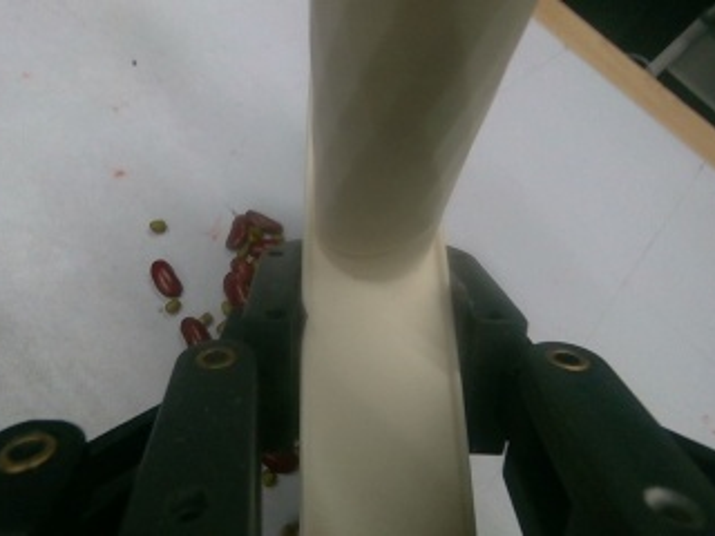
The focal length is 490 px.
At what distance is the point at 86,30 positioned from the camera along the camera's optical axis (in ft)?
0.690

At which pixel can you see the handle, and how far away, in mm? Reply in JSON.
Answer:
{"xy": [387, 278], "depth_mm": 93}

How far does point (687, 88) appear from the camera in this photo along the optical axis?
1.430 metres

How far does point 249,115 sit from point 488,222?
0.406ft

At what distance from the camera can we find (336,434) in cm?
7.7

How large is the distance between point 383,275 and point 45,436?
0.060 meters

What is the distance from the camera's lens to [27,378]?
0.139m

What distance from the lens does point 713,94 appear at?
1.386 m

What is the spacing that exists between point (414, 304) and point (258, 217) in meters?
0.117

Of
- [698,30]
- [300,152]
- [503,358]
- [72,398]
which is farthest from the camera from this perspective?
[698,30]

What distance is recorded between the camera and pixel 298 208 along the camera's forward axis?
0.667 ft

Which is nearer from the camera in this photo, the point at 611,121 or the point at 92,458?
the point at 92,458

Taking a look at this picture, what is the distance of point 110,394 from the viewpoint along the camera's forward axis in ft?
0.475

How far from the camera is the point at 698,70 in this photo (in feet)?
4.509

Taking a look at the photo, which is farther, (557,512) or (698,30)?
(698,30)

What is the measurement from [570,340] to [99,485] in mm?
204

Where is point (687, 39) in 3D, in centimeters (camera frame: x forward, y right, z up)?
(134.0, 86.7, 60.6)

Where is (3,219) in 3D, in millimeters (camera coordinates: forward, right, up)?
(158, -122, 17)
